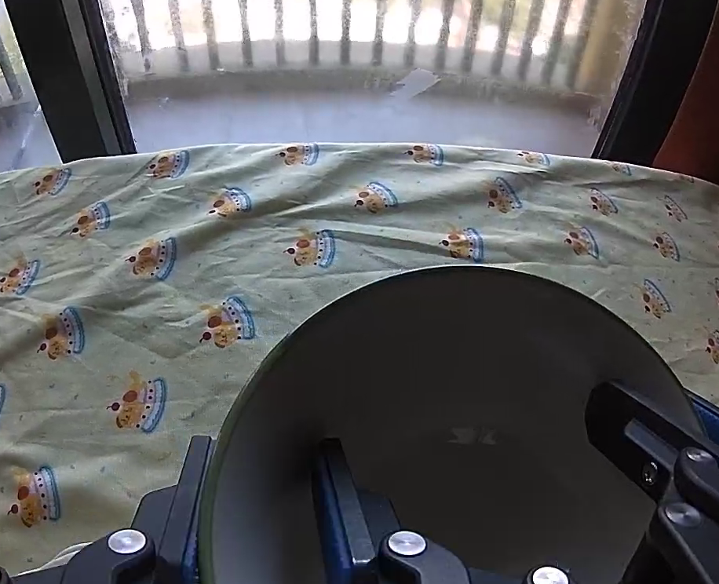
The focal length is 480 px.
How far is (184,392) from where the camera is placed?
0.27m

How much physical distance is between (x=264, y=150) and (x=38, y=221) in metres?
0.21

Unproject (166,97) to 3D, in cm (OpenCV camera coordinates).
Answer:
(-24.3, -26.3, 56.6)

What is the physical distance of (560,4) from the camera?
1.693 ft

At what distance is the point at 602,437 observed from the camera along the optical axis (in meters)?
0.12

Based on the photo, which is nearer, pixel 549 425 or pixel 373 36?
pixel 549 425

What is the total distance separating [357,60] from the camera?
22.31 inches

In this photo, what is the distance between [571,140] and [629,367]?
679 millimetres

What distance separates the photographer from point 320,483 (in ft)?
0.32

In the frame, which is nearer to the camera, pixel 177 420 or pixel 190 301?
pixel 177 420

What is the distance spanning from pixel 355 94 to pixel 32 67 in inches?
15.94

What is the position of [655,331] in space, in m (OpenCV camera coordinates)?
(0.248, 0.027, 0.345)

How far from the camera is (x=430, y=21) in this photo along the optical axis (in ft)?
1.75

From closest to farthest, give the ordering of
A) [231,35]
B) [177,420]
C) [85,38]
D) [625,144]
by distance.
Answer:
[177,420] → [85,38] → [231,35] → [625,144]

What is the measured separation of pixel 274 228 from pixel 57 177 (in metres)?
0.22

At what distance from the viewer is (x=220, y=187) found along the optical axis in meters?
0.38

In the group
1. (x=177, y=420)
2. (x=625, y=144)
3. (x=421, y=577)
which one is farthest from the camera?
(x=625, y=144)

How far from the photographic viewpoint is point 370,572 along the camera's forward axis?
0.07 meters

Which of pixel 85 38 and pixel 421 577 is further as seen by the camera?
pixel 85 38

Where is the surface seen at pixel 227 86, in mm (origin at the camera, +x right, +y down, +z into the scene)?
(-160, -270, 571)

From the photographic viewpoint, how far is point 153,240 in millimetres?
337

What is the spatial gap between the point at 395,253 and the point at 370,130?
0.35m

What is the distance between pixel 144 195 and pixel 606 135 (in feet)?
2.19
